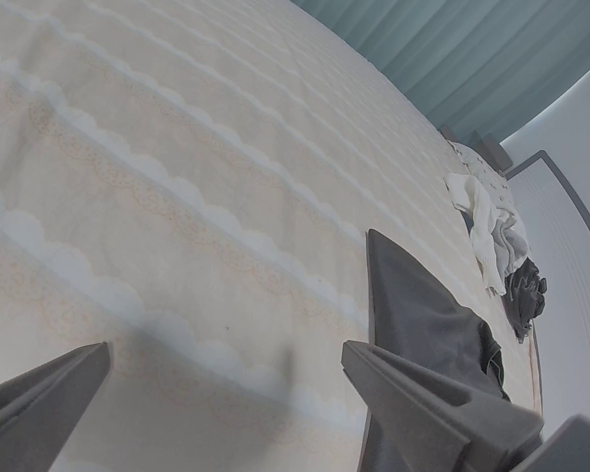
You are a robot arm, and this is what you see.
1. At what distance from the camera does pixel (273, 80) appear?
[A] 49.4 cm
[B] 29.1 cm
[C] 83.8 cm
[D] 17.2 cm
B
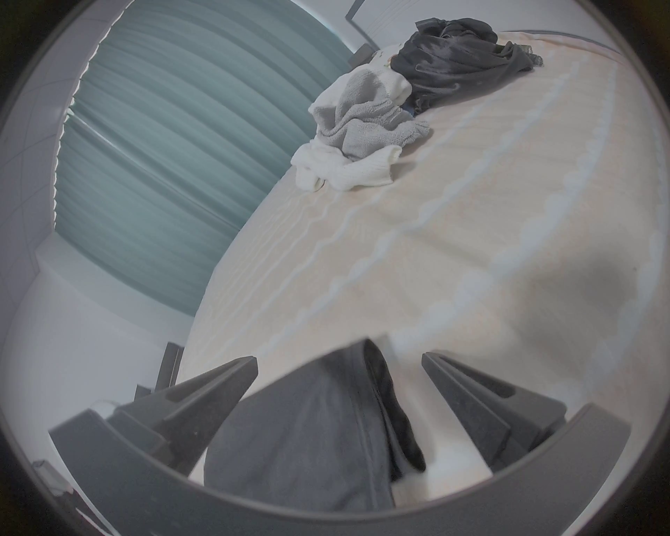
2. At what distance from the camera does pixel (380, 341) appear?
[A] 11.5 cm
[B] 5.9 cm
A
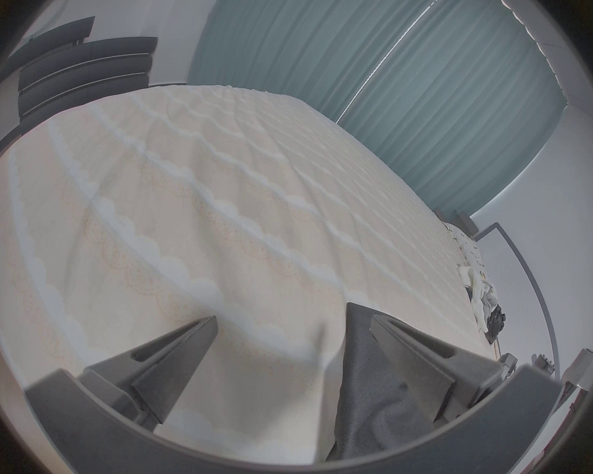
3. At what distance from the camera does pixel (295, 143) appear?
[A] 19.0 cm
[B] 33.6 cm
B
